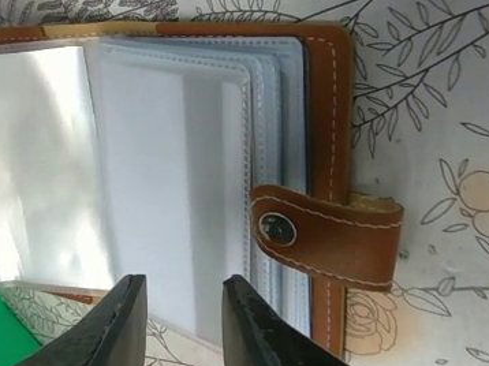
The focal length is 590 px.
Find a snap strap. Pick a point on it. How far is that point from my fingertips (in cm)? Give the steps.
Where the fingertips would meet: at (182, 287), depth ≈ 14.9 cm
Snap strap: at (320, 236), depth ≈ 13.7 cm
Ahead = object depth - fingertip depth = 13.7 - 14.9 = -1.2 cm
Right of the fingertips ≈ 3.2 cm
Down from the fingertips ≈ -1.3 cm
Straight-line distance = sqrt(ahead^2 + right^2 + down^2) = sqrt((-1.2)^2 + 3.2^2 + (-1.3)^2) = 3.7 cm
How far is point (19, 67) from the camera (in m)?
0.19
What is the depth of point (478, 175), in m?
0.13
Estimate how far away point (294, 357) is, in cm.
9.0
